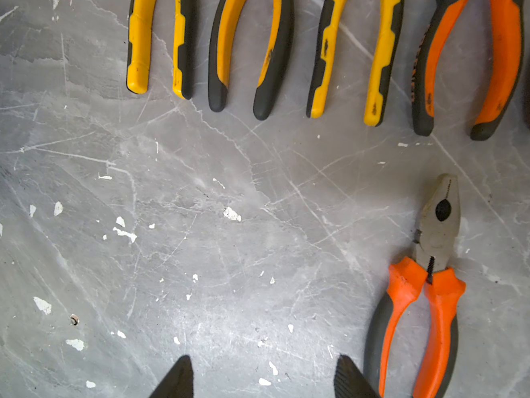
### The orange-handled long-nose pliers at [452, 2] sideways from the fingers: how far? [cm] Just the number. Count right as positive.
11.4

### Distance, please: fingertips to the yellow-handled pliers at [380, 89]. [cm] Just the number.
16.8

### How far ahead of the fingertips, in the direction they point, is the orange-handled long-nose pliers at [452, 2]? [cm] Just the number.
13.5

